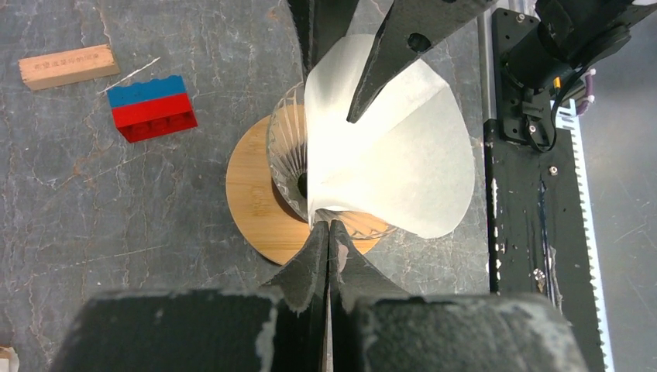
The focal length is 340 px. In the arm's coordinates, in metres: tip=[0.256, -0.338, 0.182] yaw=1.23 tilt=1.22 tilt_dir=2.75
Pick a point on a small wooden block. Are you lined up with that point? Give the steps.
Small wooden block: at (67, 67)
Going straight down, the gripper lands at: (303, 268)
Gap right in the picture ≈ -0.226 m
Gap up in the picture ≈ 0.174 m
Picture right, in the arm's axes = (cos(yaw), sin(yaw)) = (cos(1.23), sin(1.23)) = (0.334, 0.942)
Picture up, in the arm's axes = (-sin(yaw), cos(yaw)) = (-0.942, 0.334)
Move = gap right · picture right + gap up · picture up = -0.226 · (0.334, 0.942) + 0.174 · (-0.942, 0.334) = (-0.239, -0.155) m
Goal = tip + move = (0.256, -0.338) + (-0.239, -0.155) = (0.017, -0.493) m
Length of the move = √((-0.239)² + (-0.155)²) = 0.285 m
Lined up (within 0.02 m)? 0.285 ≥ 0.02, so no
